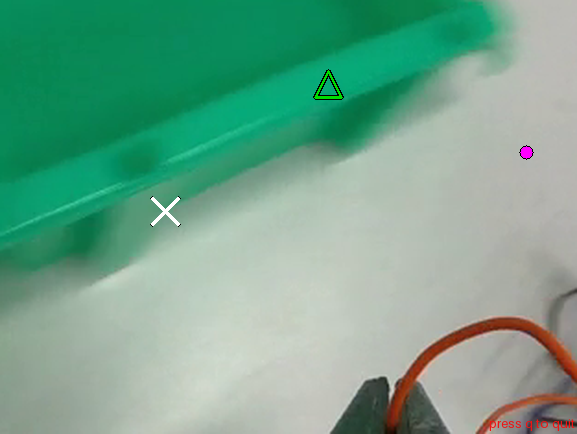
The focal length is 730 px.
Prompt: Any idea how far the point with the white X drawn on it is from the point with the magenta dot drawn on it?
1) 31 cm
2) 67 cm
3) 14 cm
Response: 3) 14 cm

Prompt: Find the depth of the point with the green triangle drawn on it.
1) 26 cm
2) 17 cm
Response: 2) 17 cm

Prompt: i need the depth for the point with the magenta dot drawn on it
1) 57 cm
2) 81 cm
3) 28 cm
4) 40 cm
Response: 3) 28 cm

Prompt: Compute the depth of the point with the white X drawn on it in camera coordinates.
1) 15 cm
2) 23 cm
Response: 2) 23 cm

